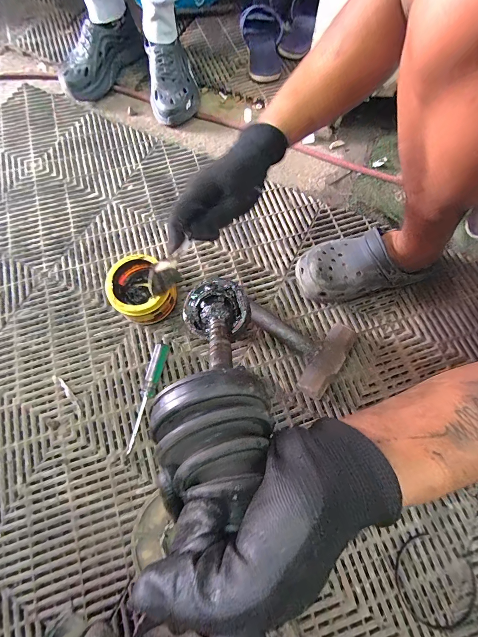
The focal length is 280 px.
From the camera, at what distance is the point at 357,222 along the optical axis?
0.566 m

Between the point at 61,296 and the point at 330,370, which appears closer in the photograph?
the point at 330,370

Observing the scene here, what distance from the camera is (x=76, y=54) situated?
2.096ft

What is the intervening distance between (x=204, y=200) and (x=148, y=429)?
1.141 ft

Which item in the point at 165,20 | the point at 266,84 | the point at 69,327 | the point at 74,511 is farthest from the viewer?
the point at 266,84

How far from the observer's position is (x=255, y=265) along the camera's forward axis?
54.0 cm

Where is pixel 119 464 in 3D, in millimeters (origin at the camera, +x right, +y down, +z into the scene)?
(-180, 219, 425)

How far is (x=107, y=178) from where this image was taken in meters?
0.608

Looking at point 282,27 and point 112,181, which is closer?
point 112,181

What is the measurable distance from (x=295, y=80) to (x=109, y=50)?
61.5 centimetres

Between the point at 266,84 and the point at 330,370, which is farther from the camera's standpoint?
the point at 266,84

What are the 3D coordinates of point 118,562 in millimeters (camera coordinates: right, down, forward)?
(-166, 337, 390)

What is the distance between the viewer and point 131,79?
69.5cm

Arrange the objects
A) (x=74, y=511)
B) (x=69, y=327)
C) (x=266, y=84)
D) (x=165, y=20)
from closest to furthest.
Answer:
(x=74, y=511)
(x=69, y=327)
(x=165, y=20)
(x=266, y=84)

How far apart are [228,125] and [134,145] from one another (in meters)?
0.223

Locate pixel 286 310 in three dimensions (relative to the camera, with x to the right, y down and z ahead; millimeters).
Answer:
(86, -14, 512)

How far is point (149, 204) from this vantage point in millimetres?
585

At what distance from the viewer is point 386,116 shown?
63.0 cm

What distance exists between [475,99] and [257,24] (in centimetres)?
78.6

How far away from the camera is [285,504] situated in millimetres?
138

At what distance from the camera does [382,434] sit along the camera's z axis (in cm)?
18.1

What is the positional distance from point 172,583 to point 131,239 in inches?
21.31

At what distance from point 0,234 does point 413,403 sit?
71.8 cm
